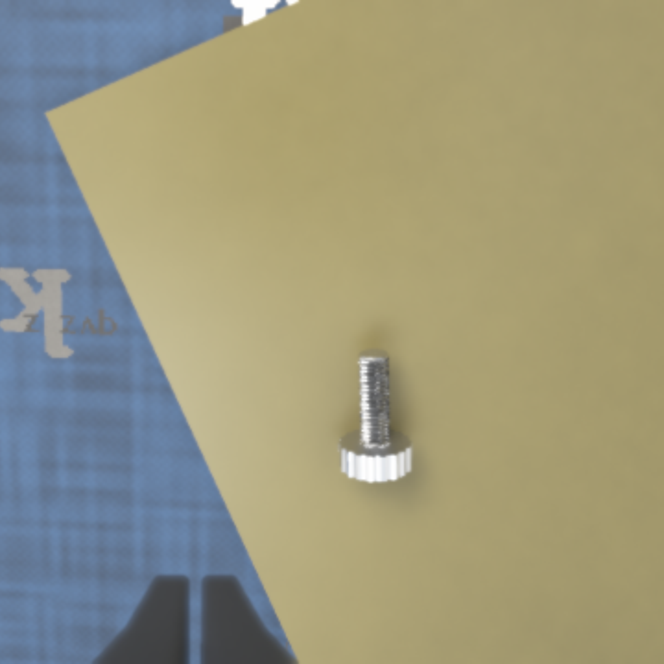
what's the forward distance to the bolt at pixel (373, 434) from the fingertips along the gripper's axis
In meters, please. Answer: 0.105
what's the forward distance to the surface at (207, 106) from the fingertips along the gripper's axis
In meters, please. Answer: 0.120
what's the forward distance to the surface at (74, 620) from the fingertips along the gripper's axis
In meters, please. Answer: 0.118
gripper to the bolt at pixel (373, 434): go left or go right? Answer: right
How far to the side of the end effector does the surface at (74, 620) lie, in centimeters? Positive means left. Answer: 2.8
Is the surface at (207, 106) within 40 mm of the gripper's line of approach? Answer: Yes
